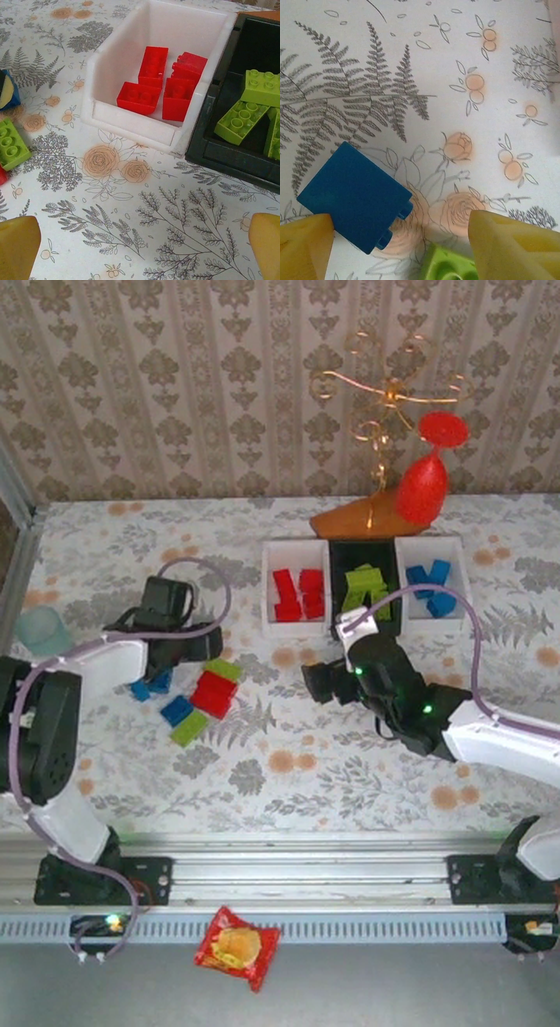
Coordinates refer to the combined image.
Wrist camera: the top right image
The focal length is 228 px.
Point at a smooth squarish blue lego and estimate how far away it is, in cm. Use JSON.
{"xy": [355, 195], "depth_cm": 9.3}
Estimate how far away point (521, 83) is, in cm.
15.2
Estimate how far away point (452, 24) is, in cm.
15.1
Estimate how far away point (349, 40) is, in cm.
13.9
